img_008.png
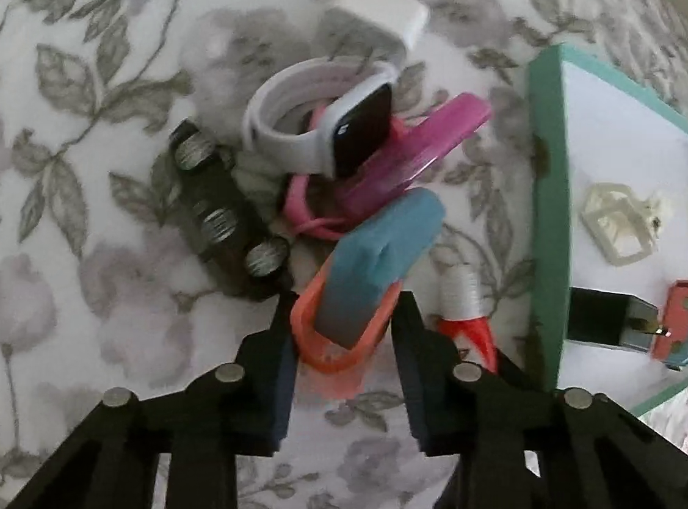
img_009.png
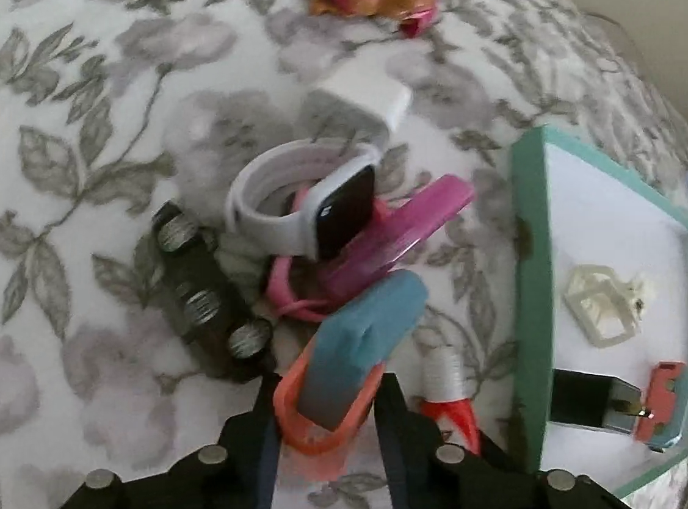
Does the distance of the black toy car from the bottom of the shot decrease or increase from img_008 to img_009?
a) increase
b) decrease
b

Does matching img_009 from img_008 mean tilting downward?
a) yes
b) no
b

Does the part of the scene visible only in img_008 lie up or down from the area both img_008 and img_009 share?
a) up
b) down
b

